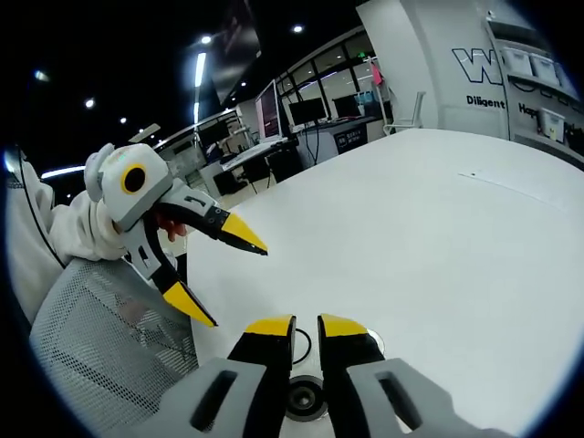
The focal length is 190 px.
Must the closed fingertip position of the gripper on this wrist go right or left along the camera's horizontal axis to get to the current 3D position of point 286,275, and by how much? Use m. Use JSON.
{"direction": "left", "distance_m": 0.024}

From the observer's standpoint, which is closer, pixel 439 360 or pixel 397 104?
pixel 439 360

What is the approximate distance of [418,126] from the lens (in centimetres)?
144.1

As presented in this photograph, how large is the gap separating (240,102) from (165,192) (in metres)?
5.490

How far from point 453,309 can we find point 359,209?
231mm

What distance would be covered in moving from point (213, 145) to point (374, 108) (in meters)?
3.058

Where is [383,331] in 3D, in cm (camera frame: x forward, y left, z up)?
(14.4, -7.5, -9.6)

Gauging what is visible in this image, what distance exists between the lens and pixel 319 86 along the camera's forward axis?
3493 mm

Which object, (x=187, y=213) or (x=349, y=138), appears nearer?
(x=187, y=213)

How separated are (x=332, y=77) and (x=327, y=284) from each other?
4.329 meters

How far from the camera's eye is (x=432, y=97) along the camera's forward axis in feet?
4.700

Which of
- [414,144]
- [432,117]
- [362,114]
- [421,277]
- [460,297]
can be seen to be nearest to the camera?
[460,297]

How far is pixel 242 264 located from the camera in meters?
0.298

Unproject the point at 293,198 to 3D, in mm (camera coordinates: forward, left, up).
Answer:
(458, 18, 62)

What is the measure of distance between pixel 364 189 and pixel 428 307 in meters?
0.289

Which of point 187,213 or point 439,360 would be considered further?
point 187,213

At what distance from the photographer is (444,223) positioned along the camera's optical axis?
225 millimetres

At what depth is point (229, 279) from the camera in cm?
27.3

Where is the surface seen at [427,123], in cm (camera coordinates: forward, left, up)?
(163.8, -144.4, 115.4)

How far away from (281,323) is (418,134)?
3.109 feet

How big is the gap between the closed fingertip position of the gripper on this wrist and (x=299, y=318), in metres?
0.071

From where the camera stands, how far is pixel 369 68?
241.8 centimetres

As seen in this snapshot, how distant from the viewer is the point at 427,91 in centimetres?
143.3

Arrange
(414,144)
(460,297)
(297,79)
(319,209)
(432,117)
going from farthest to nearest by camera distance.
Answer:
1. (297,79)
2. (432,117)
3. (414,144)
4. (319,209)
5. (460,297)

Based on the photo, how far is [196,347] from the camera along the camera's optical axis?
17.7cm

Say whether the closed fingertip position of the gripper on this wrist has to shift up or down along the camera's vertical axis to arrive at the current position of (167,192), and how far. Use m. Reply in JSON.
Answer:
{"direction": "up", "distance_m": 0.095}

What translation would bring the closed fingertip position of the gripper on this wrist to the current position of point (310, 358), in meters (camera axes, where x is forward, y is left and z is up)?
(0.019, -0.005, -0.058)
